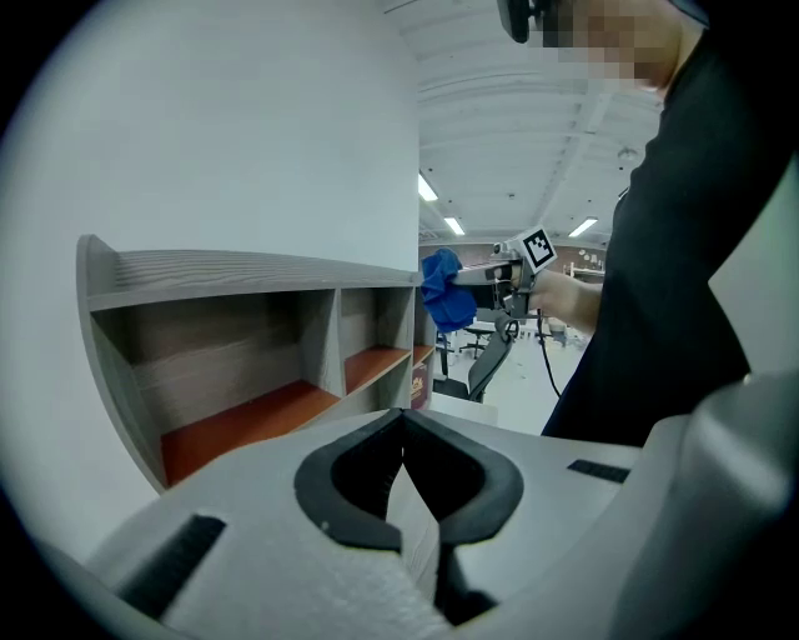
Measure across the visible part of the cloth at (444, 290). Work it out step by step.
Actual size ≈ 14.2 cm
Opposite edges: (431, 255), (459, 328)
Apparent size = √((459 - 431)² + (328 - 255)²) = 78 px
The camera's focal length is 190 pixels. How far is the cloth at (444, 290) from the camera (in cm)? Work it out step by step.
Distance from the camera = focal length × actual size / apparent size = 190 × 14.2 / 78 = 34.6 cm
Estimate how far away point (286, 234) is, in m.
0.33
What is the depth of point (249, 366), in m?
0.28
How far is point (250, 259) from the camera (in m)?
0.26
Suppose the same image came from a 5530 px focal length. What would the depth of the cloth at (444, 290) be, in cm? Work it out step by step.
Distance from the camera = focal length × actual size / apparent size = 5530 × 14.2 / 78 = 1006.7 cm
